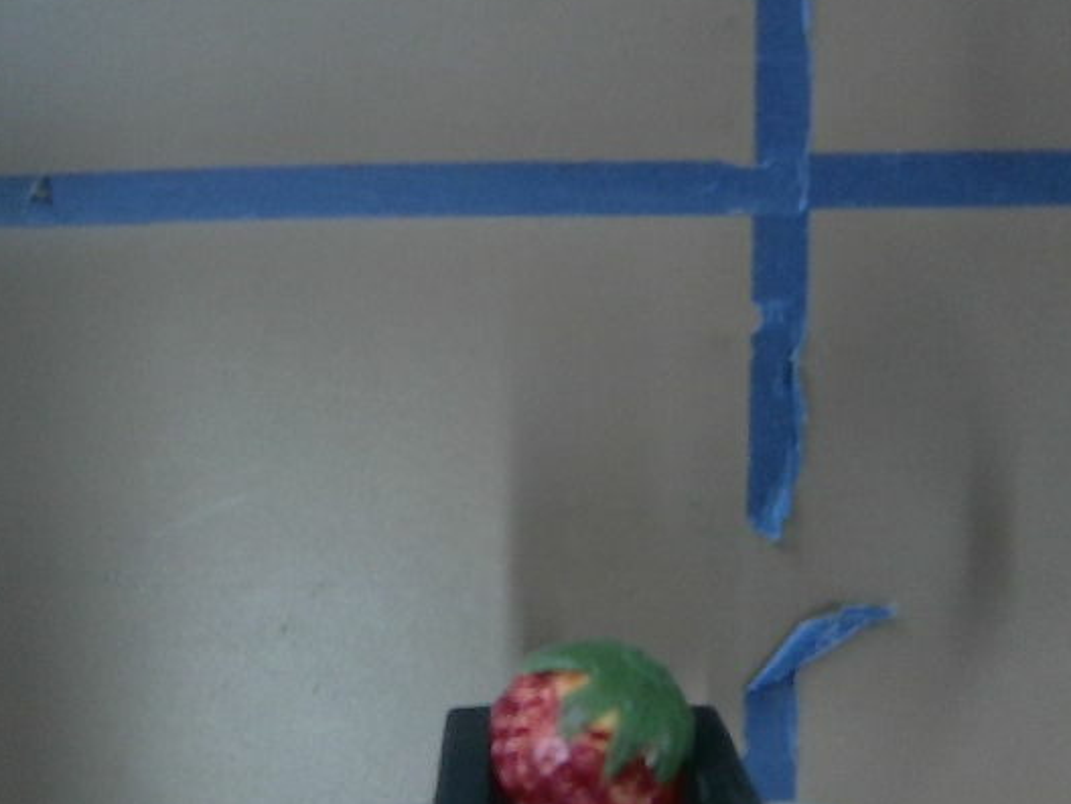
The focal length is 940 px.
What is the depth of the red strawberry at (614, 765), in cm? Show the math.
True size ≈ 2.8 cm
Endpoints: (491, 765), (682, 765)
Apparent size = 682 − 491 = 191 px
Distance = focal length × true size ÷ apparent size = 940 × 2.8 ÷ 191 = 13.8 cm
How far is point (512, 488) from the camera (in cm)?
17.5
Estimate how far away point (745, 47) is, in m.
0.166
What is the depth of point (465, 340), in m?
0.174
